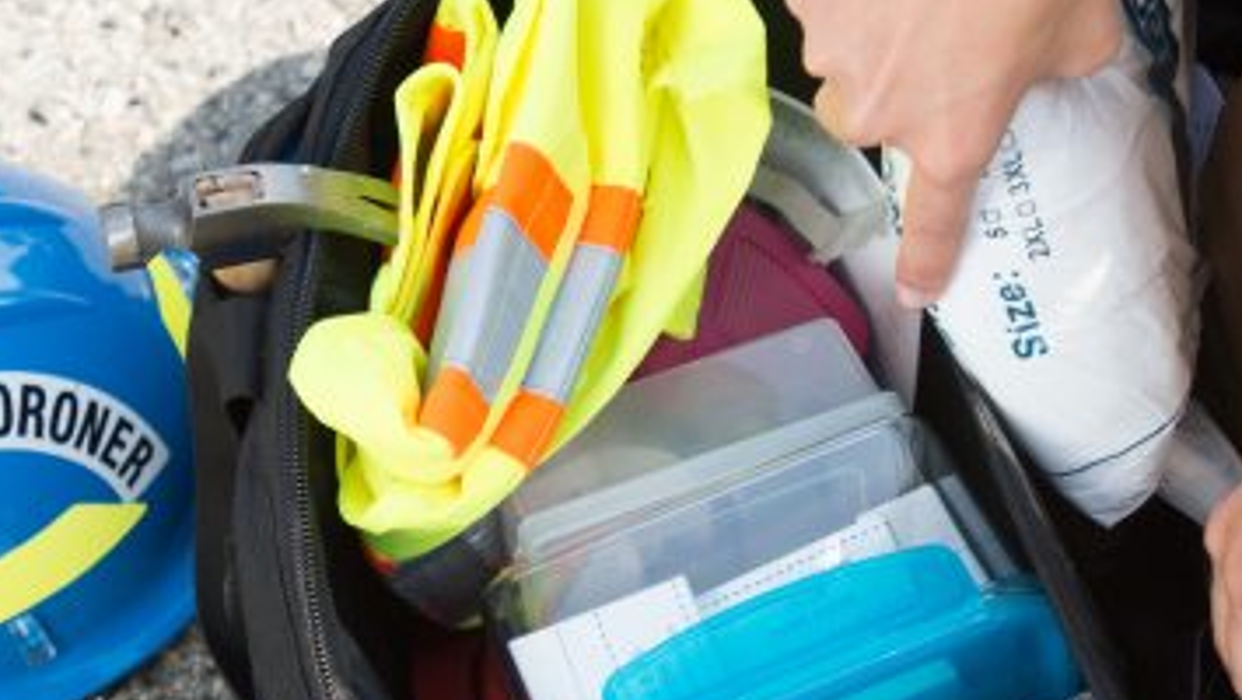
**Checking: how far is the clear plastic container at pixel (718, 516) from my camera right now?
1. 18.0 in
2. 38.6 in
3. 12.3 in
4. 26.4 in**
2. 38.6 in

